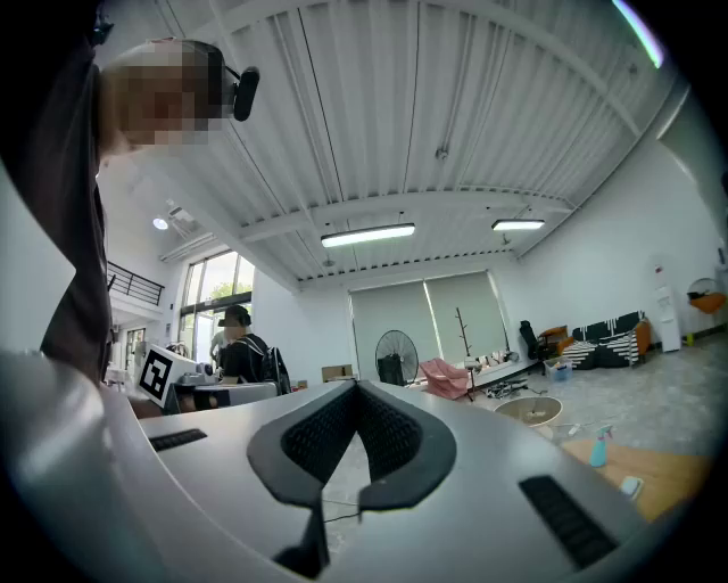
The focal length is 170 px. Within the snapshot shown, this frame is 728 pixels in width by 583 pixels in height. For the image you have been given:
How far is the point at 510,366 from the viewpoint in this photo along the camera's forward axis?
2.74 metres

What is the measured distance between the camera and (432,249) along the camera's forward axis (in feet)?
10.47

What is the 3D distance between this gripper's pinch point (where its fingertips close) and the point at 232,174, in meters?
2.10

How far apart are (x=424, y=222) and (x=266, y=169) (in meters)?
2.16

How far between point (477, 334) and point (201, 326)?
667.7cm

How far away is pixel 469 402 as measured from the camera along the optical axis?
2270mm

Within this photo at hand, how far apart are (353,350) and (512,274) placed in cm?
413.3

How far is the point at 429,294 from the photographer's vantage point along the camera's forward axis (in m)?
3.63

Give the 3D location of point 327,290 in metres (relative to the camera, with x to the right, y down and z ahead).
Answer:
(-0.736, -0.108, 3.693)

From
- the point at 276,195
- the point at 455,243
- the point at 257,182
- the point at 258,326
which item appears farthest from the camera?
the point at 258,326

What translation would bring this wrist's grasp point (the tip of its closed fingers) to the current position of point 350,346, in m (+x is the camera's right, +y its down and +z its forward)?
(-0.190, 0.967, 3.249)

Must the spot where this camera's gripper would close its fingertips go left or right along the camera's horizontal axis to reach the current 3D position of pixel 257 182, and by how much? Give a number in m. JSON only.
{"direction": "left", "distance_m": 1.052}

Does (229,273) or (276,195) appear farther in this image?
(229,273)

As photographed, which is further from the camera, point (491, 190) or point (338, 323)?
point (338, 323)

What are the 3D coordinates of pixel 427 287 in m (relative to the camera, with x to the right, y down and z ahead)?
(1.480, -0.187, 3.675)

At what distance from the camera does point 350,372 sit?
119.05 inches

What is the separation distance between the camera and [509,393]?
2024 mm

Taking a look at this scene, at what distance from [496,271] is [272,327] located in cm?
537.9

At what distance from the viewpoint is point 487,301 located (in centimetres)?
341.1

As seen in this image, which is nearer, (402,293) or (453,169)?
(453,169)

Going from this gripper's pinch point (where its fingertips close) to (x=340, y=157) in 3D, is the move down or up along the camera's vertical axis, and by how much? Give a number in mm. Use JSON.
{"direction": "up", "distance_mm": 1352}

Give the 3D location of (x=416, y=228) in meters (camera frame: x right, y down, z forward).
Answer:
(0.876, -1.056, 2.503)

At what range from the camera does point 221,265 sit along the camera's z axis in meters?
3.84

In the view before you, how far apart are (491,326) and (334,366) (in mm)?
3465

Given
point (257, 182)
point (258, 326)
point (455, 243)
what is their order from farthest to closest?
point (258, 326)
point (455, 243)
point (257, 182)

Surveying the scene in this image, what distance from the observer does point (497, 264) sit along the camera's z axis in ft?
11.35

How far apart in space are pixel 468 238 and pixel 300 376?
4347mm
